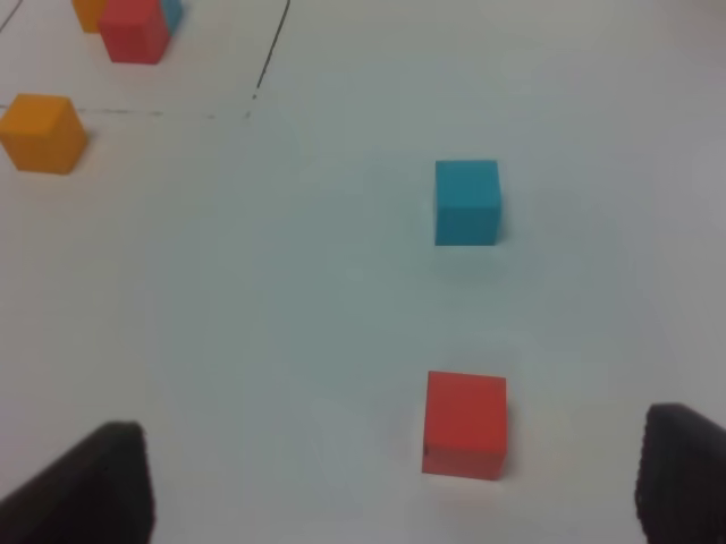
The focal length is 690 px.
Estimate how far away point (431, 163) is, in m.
0.49
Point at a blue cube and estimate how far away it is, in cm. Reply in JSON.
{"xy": [466, 201], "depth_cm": 42.6}
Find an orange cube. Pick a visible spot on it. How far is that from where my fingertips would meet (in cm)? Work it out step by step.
Where the fingertips would meet: pixel (379, 444), depth ≈ 12.0 cm
Orange cube: pixel (41, 132), depth ≈ 46.3 cm
Ahead = object depth - fingertip depth = 46.3 - 12.0 = 34.3 cm
Right of the fingertips ≈ -21.7 cm
Down from the fingertips ≈ -12.3 cm
Distance = √(ahead² + right² + down²) = √(34.3² + (-21.7)² + (-12.3)²) = 42.4 cm
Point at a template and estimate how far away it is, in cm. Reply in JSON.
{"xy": [134, 30], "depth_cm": 54.1}
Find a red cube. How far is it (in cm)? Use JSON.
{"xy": [464, 425], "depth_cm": 33.2}
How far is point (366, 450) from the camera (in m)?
0.36
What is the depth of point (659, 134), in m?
0.52
